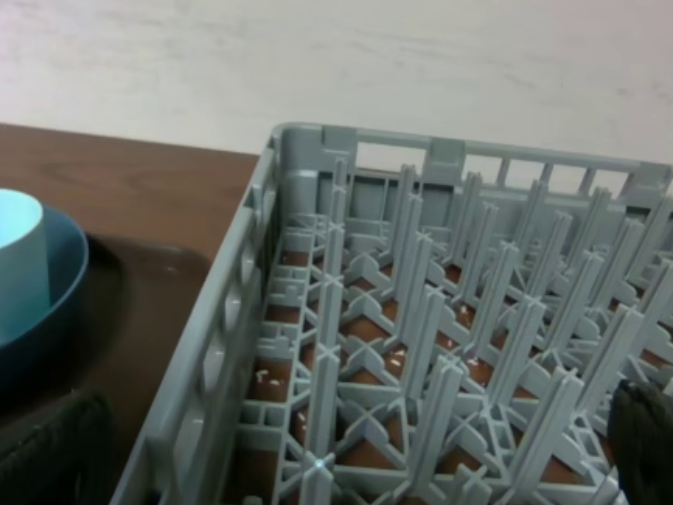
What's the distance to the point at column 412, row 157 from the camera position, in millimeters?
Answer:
about 618 mm
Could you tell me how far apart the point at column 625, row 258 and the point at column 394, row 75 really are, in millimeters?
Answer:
about 311 mm
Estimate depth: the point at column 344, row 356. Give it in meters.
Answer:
about 0.321 m
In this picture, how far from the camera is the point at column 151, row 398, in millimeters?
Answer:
about 295 mm
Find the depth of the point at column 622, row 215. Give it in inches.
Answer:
about 17.0 in
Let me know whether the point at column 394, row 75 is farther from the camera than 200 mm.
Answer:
yes
